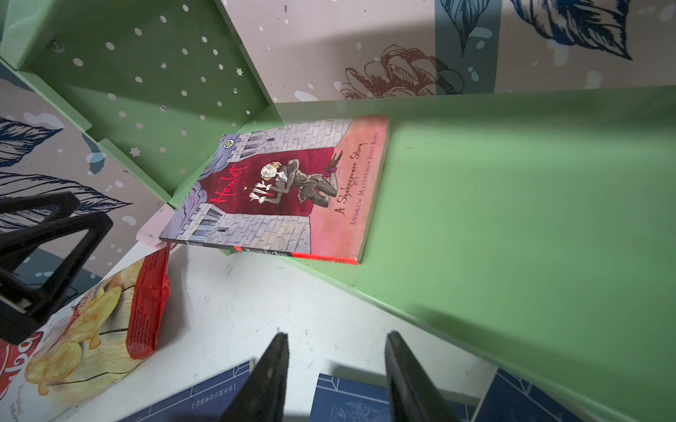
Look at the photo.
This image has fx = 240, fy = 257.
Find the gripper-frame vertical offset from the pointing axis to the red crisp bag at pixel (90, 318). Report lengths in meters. Move 0.166 m down.
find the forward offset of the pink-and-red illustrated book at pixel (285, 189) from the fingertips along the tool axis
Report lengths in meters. It's 0.123 m.
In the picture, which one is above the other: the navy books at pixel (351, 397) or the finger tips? In the picture, the finger tips are above the navy books at pixel (351, 397).
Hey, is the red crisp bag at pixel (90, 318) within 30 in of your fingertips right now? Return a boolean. True
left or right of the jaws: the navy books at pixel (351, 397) The navy books at pixel (351, 397)? right.
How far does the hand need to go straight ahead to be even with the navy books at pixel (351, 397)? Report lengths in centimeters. It's 4.6 cm.
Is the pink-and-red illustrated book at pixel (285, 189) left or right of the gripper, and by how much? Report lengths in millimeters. Maybe 45 mm left.
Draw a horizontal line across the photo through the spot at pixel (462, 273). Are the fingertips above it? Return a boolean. False.
